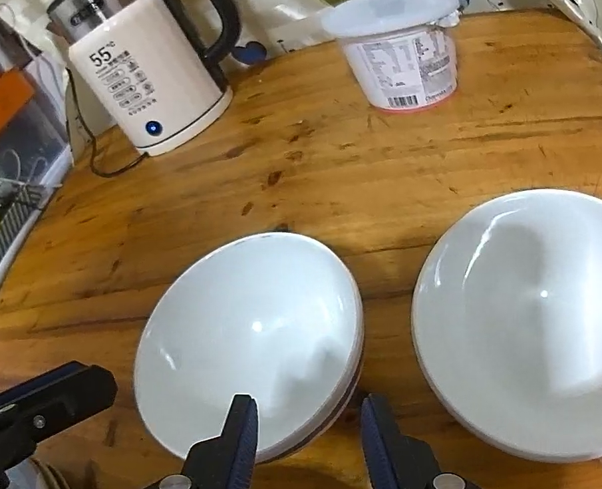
[INFO] depth order the white electric kettle at (152,68) vs the spot at pixel (175,258) - farther: The white electric kettle at (152,68).
[INFO] range the lidded white tub at (402,48) to the white electric kettle at (152,68): 26 cm.
[INFO] the round wooden table at (438,162) ↔ the spot at pixel (179,247) distance: 21 cm.
[INFO] distance the spot at pixel (520,217) to the spot at pixel (175,258): 26 cm.
